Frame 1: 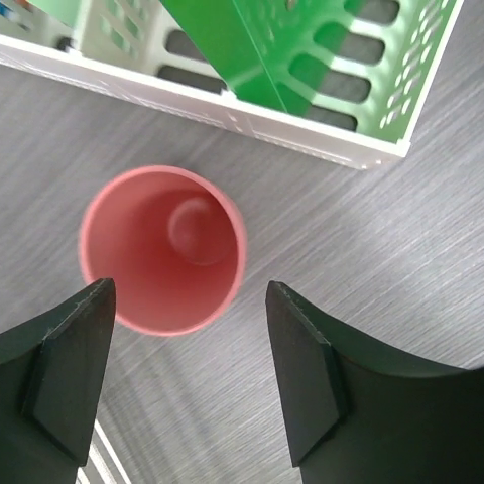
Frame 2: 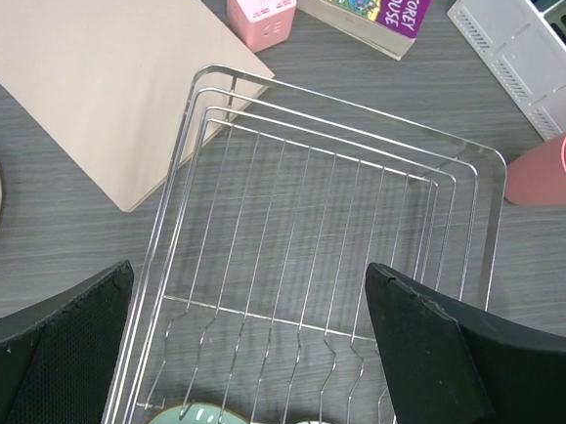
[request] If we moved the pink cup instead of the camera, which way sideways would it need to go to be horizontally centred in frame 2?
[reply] left
